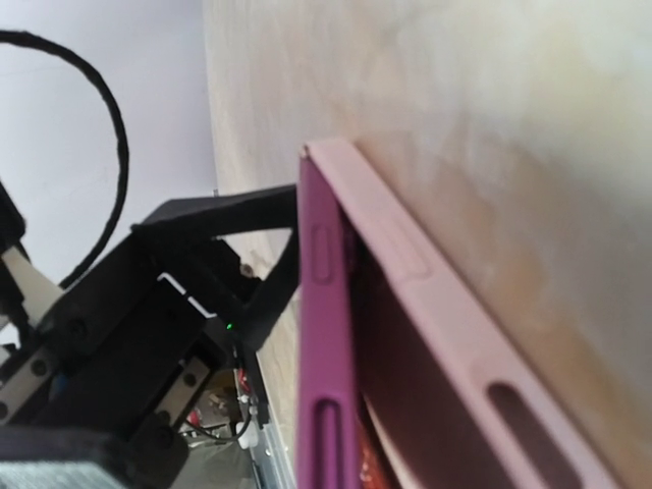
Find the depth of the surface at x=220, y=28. approx. 35.7 centimetres
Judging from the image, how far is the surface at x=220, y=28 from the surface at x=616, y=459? approx. 36.8 centimetres
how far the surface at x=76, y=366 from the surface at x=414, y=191 approx. 13.2 centimetres
